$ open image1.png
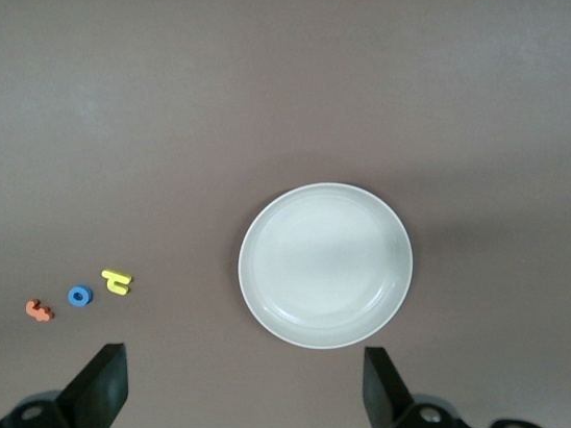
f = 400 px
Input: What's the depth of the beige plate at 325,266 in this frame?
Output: Approx. 18.8 inches
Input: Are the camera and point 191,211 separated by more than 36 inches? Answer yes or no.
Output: No
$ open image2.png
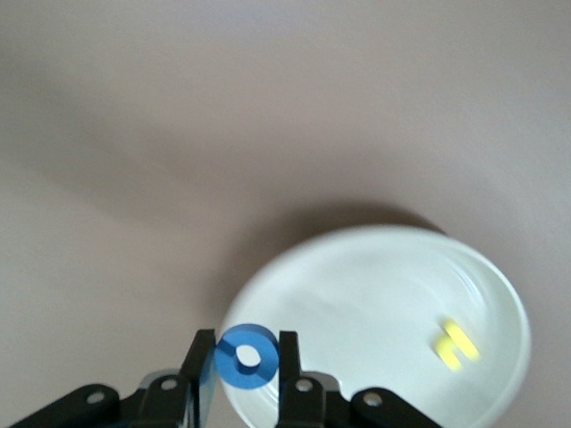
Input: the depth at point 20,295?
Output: Approx. 10.6 inches
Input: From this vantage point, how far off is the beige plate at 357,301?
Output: Approx. 10.6 inches
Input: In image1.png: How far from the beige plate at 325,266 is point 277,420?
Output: Approx. 8.7 inches
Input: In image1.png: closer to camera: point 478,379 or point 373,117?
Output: Point 373,117
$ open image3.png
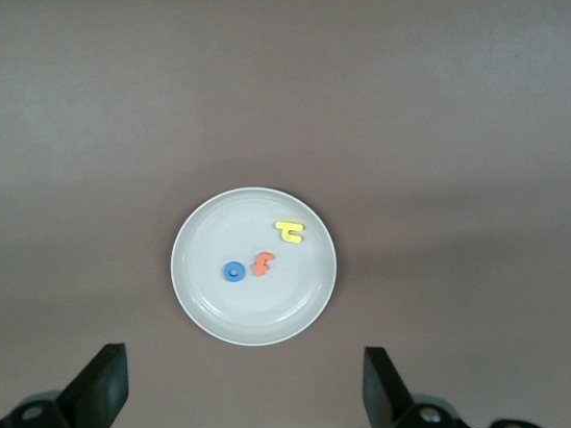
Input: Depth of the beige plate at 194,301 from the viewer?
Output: Approx. 19.7 inches
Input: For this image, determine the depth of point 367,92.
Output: Approx. 18.7 inches
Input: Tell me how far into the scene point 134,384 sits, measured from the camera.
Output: Approx. 20.9 inches
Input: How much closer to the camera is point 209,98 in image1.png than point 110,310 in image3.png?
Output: 2.9 inches
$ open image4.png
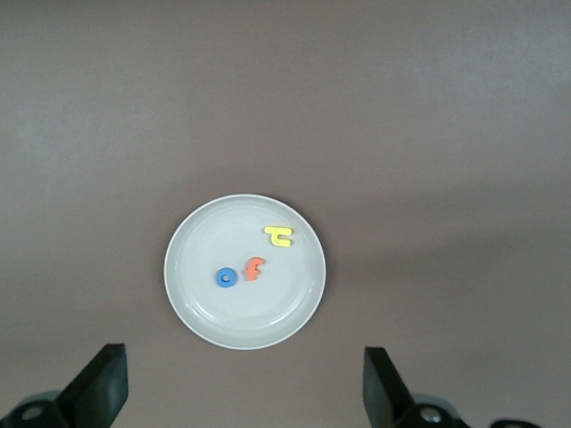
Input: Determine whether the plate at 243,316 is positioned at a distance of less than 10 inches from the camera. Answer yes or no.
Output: No
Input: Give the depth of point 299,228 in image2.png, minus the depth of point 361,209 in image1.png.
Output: -8.2 inches
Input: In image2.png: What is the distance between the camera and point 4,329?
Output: Approx. 11.1 inches
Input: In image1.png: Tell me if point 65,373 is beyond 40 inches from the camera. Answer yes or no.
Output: No
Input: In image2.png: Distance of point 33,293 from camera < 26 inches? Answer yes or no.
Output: Yes
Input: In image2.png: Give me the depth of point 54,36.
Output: Approx. 8.2 inches
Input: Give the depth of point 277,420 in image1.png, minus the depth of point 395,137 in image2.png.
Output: 11.5 inches
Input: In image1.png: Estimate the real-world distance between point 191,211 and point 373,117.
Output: Approx. 9.1 inches
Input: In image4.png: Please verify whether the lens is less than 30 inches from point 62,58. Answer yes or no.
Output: Yes
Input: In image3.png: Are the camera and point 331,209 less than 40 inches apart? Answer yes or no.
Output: Yes
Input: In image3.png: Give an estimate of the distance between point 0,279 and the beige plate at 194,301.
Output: Approx. 9.8 inches
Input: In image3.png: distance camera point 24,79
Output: Approx. 17.9 inches
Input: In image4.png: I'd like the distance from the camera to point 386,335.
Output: Approx. 21.3 inches
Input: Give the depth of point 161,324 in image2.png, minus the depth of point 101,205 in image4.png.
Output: -8.5 inches
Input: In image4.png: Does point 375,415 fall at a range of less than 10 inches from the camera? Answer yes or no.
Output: Yes
